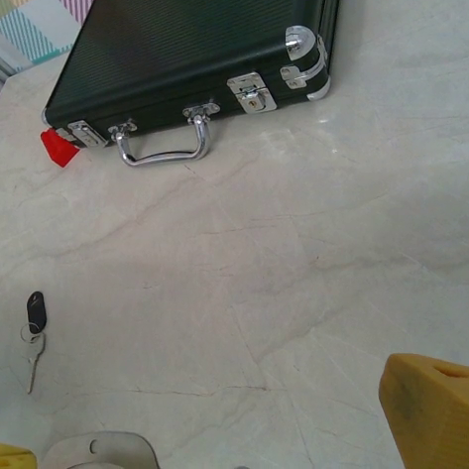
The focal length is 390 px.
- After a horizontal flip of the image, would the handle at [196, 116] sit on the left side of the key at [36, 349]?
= yes
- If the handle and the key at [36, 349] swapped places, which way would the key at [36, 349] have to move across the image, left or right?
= right
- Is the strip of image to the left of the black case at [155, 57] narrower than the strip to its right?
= yes
